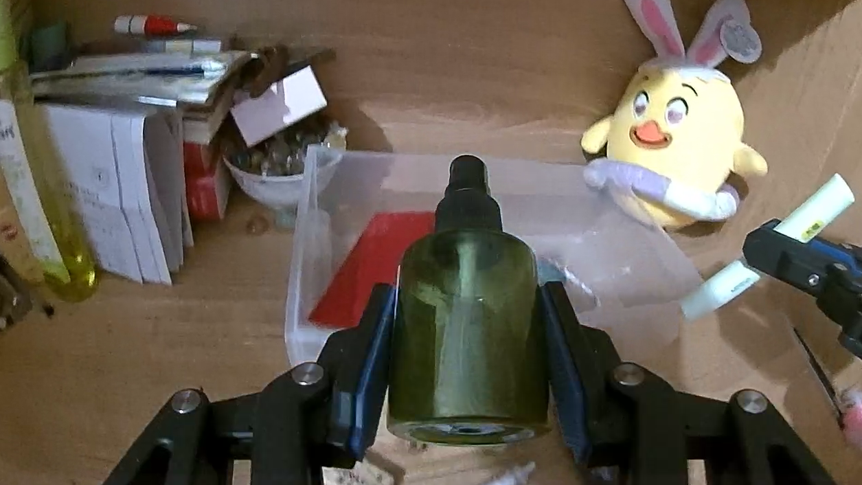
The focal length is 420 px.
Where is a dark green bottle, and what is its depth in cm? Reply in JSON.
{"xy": [468, 356], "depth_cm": 8.9}
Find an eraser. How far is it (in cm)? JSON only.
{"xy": [368, 483], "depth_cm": 17.0}
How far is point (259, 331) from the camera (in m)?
0.241
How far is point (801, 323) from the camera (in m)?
0.324
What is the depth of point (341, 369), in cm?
8.0
